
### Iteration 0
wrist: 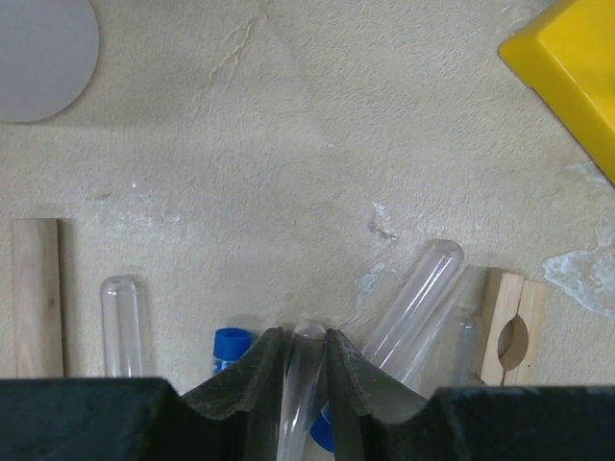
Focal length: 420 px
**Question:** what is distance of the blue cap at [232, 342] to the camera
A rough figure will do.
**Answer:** 14 cm


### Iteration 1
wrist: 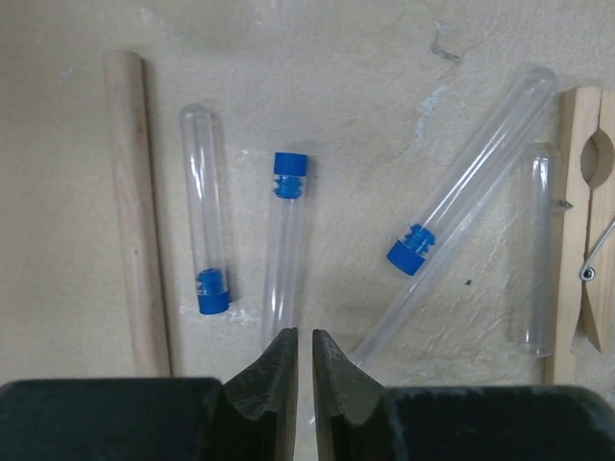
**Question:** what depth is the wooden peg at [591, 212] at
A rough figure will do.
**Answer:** 14 cm


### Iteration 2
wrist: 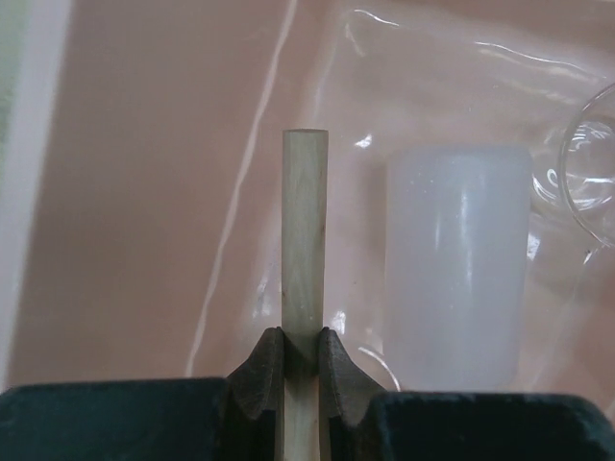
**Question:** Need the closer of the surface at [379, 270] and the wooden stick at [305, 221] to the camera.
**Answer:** the wooden stick at [305, 221]

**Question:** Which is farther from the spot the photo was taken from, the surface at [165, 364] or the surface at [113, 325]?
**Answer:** the surface at [165, 364]


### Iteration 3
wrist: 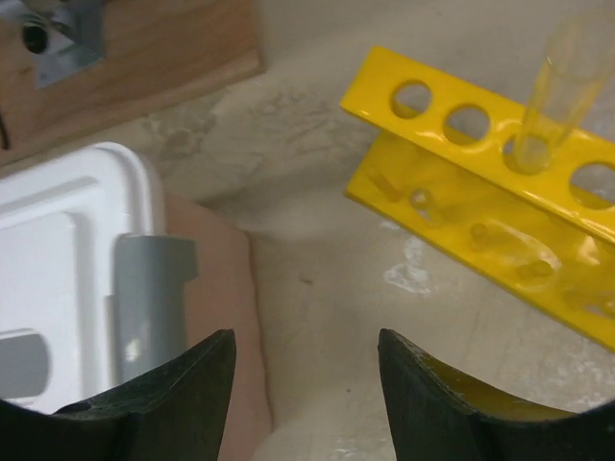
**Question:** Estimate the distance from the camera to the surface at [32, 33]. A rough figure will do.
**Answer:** 40 cm

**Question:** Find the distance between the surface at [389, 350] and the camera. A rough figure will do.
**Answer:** 12 cm

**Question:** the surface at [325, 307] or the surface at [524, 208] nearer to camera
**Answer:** the surface at [524, 208]

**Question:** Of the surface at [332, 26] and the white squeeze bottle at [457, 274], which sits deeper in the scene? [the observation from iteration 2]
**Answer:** the surface at [332, 26]

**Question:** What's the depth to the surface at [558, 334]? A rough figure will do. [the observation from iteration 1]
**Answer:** 15 cm

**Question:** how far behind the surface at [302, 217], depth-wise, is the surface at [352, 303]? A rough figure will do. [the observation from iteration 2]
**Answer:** 10 cm

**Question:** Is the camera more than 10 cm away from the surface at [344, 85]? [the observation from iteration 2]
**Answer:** yep

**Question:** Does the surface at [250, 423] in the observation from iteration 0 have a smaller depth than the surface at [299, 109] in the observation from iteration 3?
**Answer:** yep

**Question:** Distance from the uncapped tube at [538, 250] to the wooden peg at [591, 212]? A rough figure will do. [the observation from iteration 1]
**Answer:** 2 cm

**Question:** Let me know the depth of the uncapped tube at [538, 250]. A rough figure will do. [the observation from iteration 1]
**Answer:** 15 cm

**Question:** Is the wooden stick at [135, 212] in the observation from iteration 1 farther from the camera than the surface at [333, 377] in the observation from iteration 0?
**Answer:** yep

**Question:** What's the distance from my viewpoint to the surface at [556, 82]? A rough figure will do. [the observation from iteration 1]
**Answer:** 14 cm

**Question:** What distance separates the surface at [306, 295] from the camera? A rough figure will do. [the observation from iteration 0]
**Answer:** 15 cm

